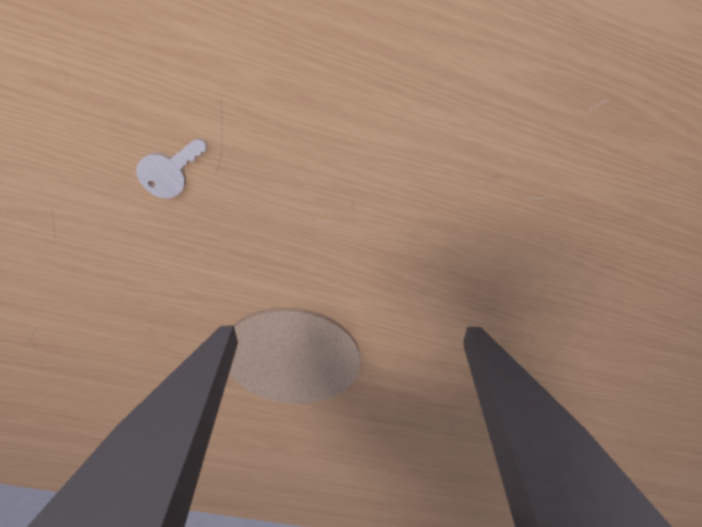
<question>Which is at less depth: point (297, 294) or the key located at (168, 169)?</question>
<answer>the key located at (168, 169)</answer>
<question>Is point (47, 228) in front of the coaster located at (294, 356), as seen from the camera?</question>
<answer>yes</answer>
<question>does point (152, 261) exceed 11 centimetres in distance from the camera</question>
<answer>yes</answer>
